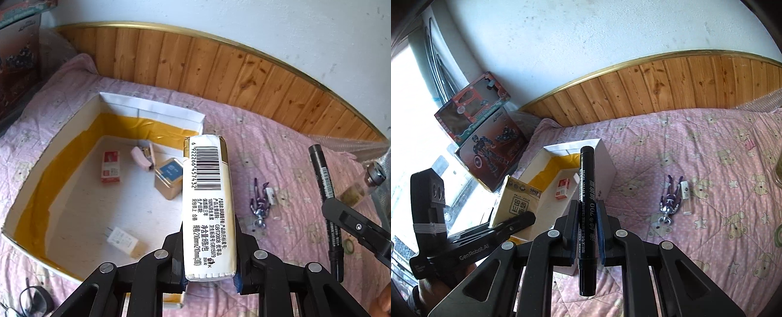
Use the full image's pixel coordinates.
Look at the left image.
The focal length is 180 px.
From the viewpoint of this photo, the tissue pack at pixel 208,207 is 8.0 centimetres away.
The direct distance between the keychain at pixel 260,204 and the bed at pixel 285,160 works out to 21.8 centimetres.
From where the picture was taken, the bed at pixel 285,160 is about 49.7 centimetres away.
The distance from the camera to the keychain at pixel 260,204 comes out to 35.2 centimetres.
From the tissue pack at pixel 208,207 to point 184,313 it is 23.3 centimetres.
